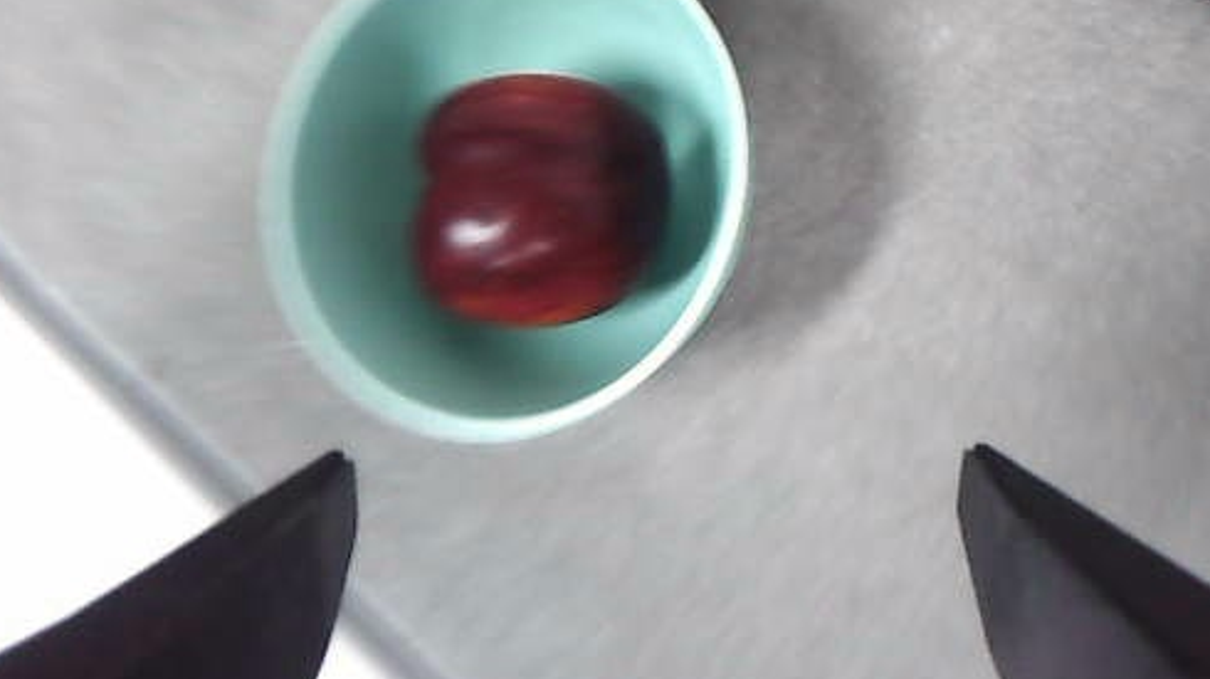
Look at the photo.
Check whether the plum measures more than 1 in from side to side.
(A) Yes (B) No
A

